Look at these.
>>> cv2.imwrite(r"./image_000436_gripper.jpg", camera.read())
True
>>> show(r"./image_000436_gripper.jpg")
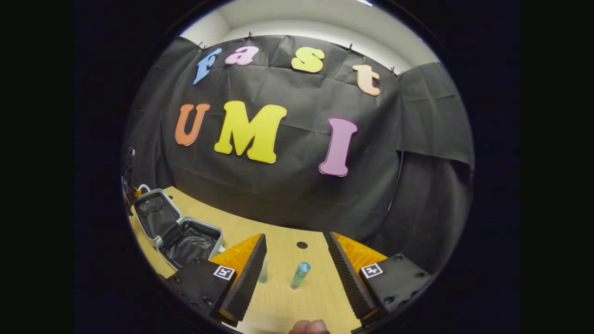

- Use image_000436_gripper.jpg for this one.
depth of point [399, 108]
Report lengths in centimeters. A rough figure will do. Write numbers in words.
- Seventy-two centimetres
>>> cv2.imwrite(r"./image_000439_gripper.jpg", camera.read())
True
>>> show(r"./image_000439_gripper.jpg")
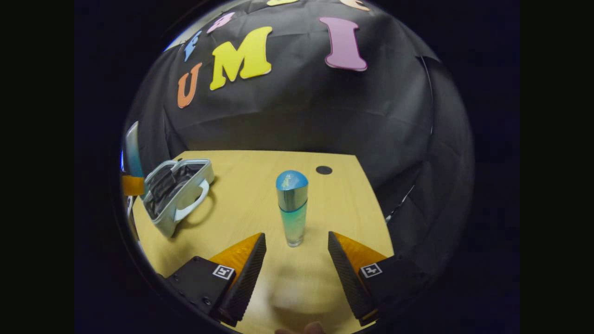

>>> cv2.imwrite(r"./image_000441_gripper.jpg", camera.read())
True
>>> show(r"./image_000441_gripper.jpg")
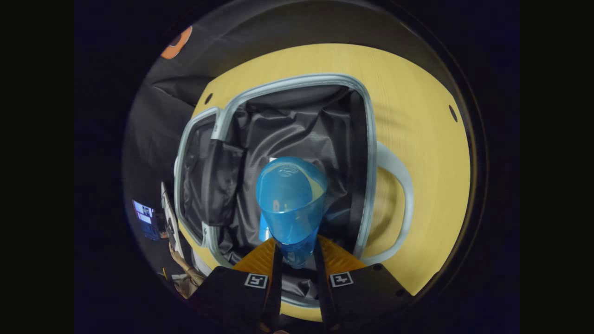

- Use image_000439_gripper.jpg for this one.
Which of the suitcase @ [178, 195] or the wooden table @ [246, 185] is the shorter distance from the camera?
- The suitcase
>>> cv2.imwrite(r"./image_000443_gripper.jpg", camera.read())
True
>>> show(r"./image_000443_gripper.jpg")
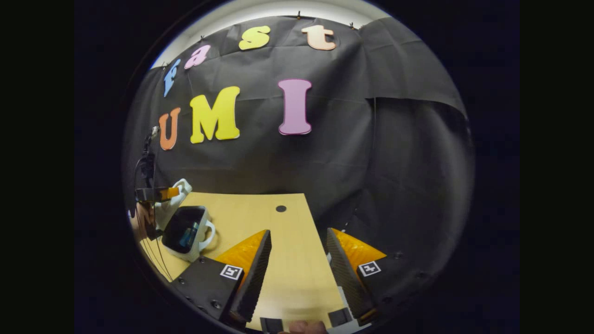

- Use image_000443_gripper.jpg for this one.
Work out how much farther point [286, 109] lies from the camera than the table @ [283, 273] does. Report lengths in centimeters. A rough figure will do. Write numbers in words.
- Twenty-six centimetres
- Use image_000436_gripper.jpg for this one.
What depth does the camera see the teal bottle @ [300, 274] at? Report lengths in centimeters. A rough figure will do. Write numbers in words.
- Thirty-five centimetres
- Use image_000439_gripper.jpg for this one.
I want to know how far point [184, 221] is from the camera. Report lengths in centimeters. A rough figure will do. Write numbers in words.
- Thirty-three centimetres
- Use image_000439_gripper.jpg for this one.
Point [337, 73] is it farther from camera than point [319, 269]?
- Yep
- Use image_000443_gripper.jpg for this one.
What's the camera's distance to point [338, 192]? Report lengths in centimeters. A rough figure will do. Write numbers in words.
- Ninety-seven centimetres
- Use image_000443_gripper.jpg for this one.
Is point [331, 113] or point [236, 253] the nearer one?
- Point [236, 253]
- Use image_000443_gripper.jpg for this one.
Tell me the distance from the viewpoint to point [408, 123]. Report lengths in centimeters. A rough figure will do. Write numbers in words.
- Fifty-six centimetres
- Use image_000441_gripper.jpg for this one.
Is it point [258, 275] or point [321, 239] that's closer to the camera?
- Point [258, 275]
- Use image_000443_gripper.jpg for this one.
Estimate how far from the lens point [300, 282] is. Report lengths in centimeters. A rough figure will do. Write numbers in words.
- Thirty-nine centimetres
